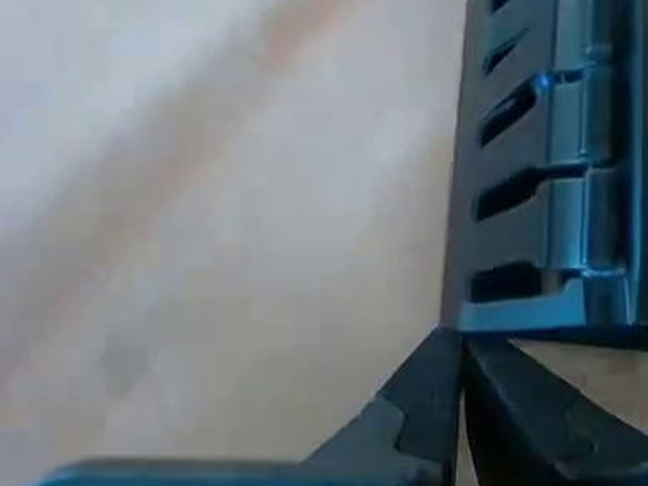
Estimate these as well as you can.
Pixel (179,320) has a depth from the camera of 10.4 cm.
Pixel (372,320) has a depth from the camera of 10.9 cm.
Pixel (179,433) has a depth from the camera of 10.1 cm.
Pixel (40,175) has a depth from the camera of 10.5 cm.
